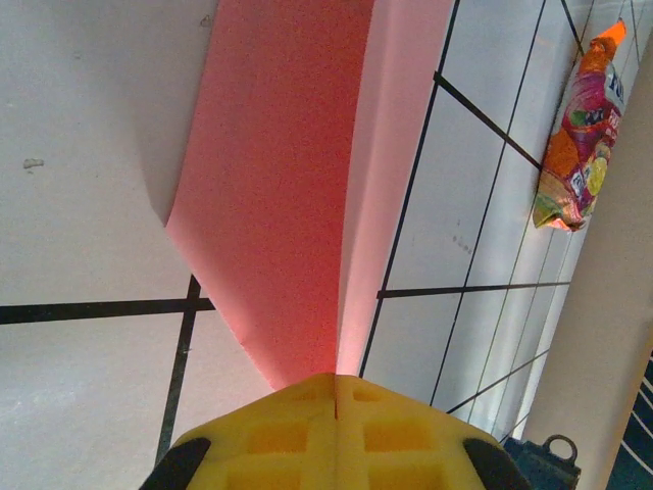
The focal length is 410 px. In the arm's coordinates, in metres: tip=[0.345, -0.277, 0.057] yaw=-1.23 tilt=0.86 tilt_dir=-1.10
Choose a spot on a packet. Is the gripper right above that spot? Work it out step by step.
Packet: pixel (584, 133)
Spot straight below the gripper: (216, 325)
Gap right in the picture ≈ 0.308 m
Gap up in the picture ≈ 0.037 m
Picture right, in the arm's axes = (cos(yaw), sin(yaw)) = (cos(-1.23), sin(-1.23)) = (0.334, -0.942)
Picture up, in the arm's axes = (-sin(yaw), cos(yaw)) = (0.942, 0.334)
Move = gap right · picture right + gap up · picture up = 0.308 · (0.334, -0.942) + 0.037 · (0.942, 0.334) = (0.138, -0.278) m
Target = tip + move = (0.345, -0.277) + (0.138, -0.278) = (0.483, -0.555) m
Length of the move = √(0.138² + (-0.278)²) = 0.310 m
Lined up (within 0.02 m)? 0.310 ≥ 0.02, so no
